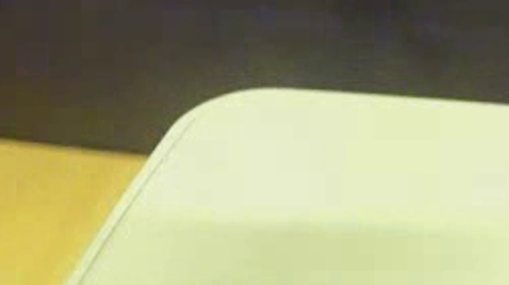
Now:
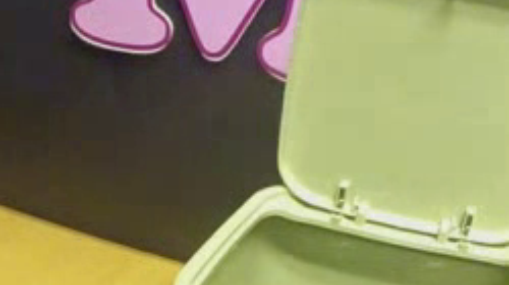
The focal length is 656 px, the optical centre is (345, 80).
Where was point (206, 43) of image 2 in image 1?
out of view
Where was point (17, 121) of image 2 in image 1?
out of view
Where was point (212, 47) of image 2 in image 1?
out of view
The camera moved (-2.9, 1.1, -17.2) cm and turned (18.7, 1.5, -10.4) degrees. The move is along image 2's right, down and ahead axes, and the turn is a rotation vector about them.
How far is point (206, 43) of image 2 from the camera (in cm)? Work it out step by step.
In image 1: out of view, so can't triangulate
Estimated depth: about 61.7 cm
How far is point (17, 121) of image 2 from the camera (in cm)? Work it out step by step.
In image 1: out of view, so can't triangulate
Estimated depth: about 71.1 cm
